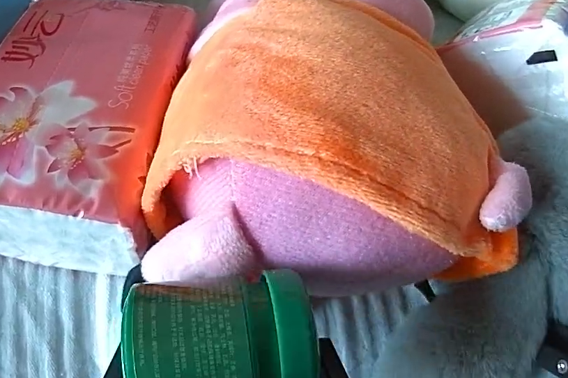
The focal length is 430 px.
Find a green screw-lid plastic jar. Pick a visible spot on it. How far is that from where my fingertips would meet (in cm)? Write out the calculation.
Where the fingertips would meet: pixel (226, 347), depth ≈ 13.1 cm
Green screw-lid plastic jar: pixel (221, 358), depth ≈ 8.8 cm
Forward = object depth - fingertip depth = 8.8 - 13.1 = -4.3 cm
Right of the fingertips ≈ -0.1 cm
Down from the fingertips ≈ -0.9 cm
Total distance = sqrt(forward^2 + right^2 + down^2) = sqrt((-4.3)^2 + (-0.1)^2 + (-0.9)^2) = 4.4 cm
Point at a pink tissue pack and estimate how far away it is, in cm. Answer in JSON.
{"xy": [35, 173], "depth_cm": 12.9}
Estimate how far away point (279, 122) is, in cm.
9.3
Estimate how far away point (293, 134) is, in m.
0.091
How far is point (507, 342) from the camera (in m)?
0.120
